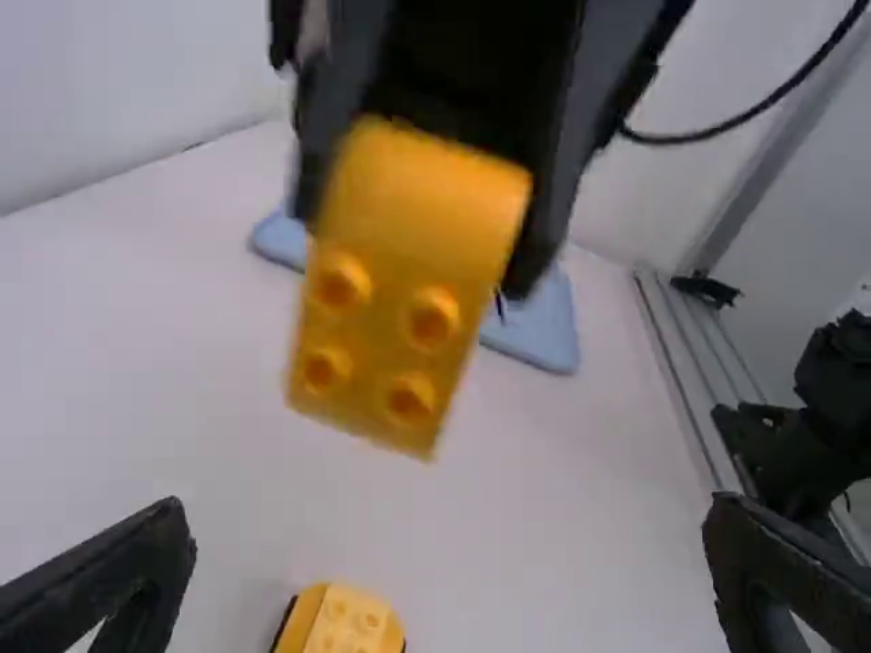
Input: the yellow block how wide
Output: Around 1.2 in, I'd say.
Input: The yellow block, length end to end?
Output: close to 2.1 in
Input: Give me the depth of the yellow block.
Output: 3.4 in.
